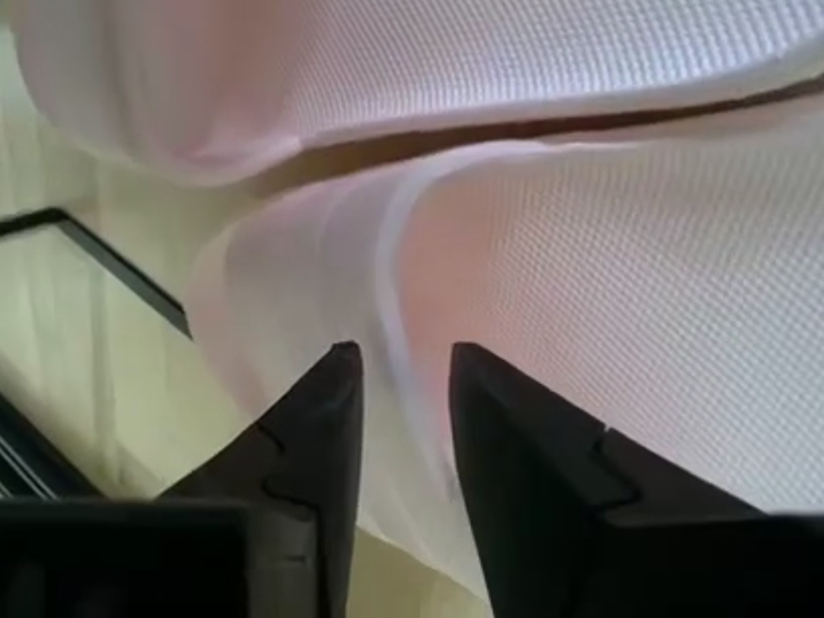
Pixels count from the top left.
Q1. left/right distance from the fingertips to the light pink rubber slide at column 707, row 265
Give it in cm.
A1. Probably 6.2 centimetres right.

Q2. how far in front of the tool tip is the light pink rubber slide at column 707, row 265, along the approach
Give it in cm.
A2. It's 2.1 centimetres.

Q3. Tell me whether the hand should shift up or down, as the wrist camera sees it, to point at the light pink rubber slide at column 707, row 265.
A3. Shift up.

